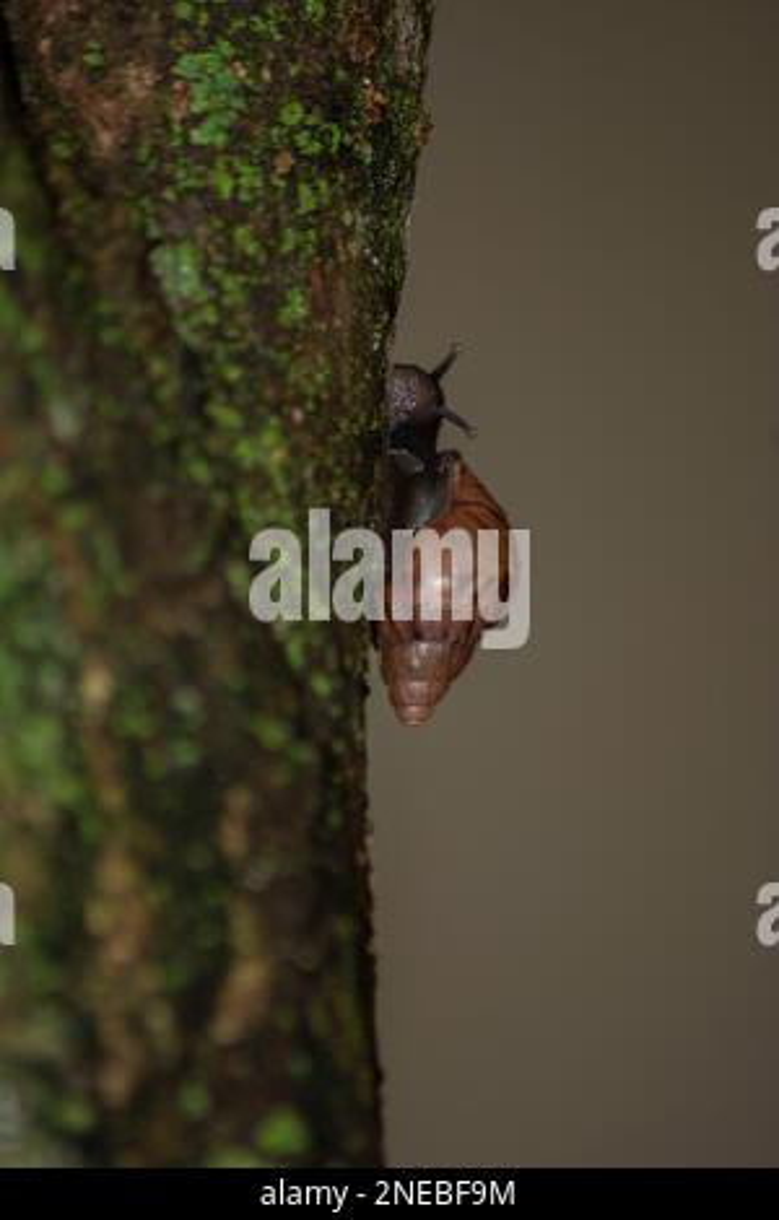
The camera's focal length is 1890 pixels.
the snail at (440, 512) width, estimated: 2.9 cm
the snail at (440, 512) measured length: 8.6 cm
the brown shell at (445, 637) len: 5.9 cm
the brown shell at (445, 637) distance to camera: 43.9 cm
